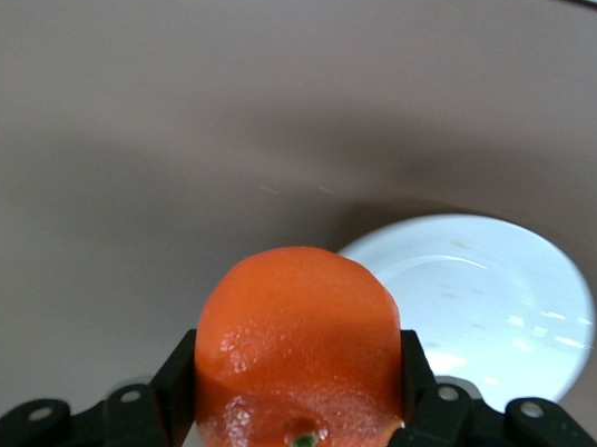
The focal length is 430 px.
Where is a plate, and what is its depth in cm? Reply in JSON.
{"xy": [497, 305], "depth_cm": 33.8}
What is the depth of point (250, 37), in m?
0.273
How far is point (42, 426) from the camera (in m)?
0.098
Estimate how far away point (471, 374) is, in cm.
36.7
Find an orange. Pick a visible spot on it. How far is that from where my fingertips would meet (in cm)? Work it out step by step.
Where the fingertips would meet: at (301, 347), depth: about 16.4 cm
Orange: at (299, 355), depth: about 11.6 cm
Ahead = object depth - fingertip depth = 11.6 - 16.4 = -4.8 cm
Right of the fingertips: about 0.2 cm
Down from the fingertips: about -1.6 cm
Distance = sqrt(ahead^2 + right^2 + down^2) = sqrt((-4.8)^2 + 0.2^2 + (-1.6)^2) = 5.1 cm
